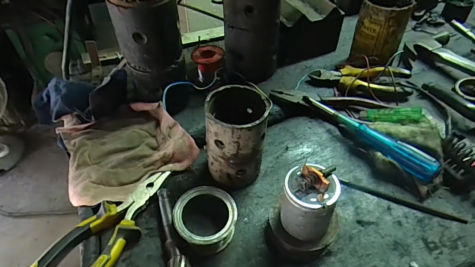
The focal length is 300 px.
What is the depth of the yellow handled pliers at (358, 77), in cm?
48.3
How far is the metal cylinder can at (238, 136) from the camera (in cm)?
35.6
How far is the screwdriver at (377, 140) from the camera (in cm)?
40.2
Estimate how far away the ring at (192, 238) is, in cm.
32.1
